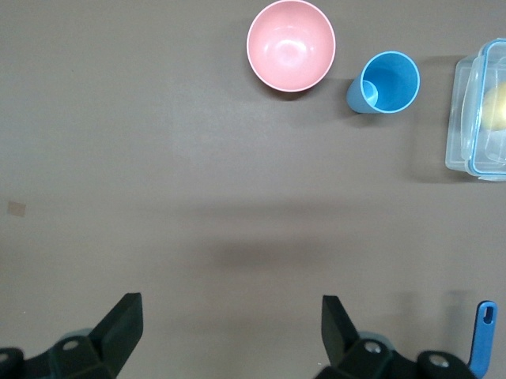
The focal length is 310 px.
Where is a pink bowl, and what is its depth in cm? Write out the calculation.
Location: (290, 43)
Edge pixels: (247, 45), (335, 45)
Size in pixels = 335 - 247 = 88 px
True size ≈ 13.5 cm
Distance = focal length × true size / size in pixels = 310 × 13.5 / 88 = 47.6 cm
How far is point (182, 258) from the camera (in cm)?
55.2
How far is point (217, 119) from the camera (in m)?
0.524
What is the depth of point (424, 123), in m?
0.532
